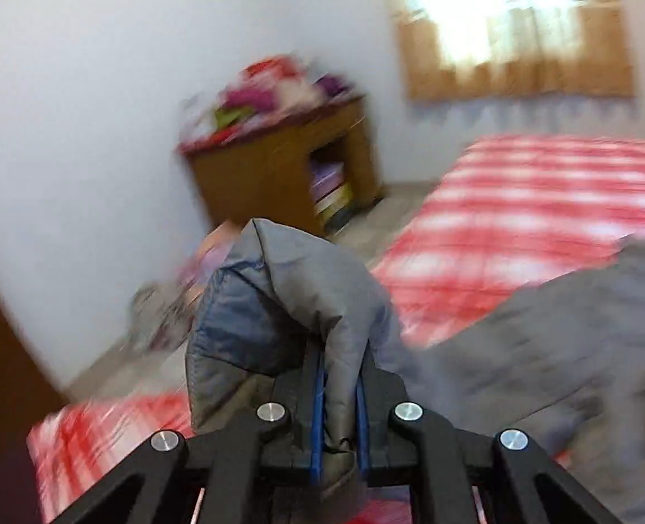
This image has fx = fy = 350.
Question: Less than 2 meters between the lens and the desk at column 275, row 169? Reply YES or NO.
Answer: YES.

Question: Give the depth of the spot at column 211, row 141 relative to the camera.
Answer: The spot at column 211, row 141 sits 1.53 meters from the camera.

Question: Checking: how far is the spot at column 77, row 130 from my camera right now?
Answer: From where the picture was taken, the spot at column 77, row 130 is about 1.20 meters away.

